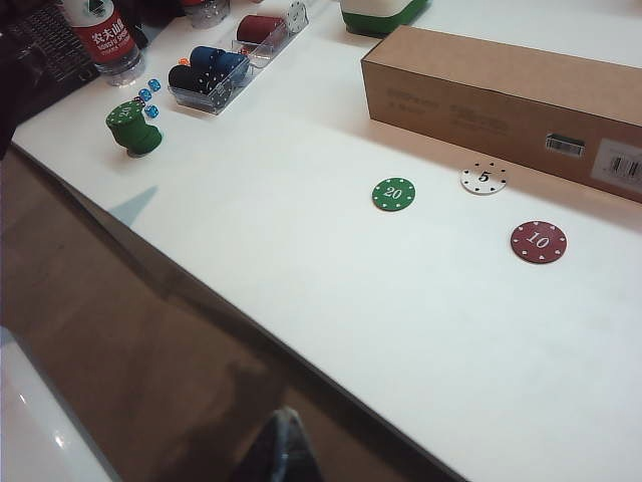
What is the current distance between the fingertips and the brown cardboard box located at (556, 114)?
33.4 cm.
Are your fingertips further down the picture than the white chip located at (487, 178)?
Yes.
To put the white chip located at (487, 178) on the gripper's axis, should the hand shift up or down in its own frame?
Down.
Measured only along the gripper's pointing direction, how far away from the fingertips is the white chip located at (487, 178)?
30.7 cm.
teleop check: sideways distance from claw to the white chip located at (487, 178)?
Right 14.2 cm.
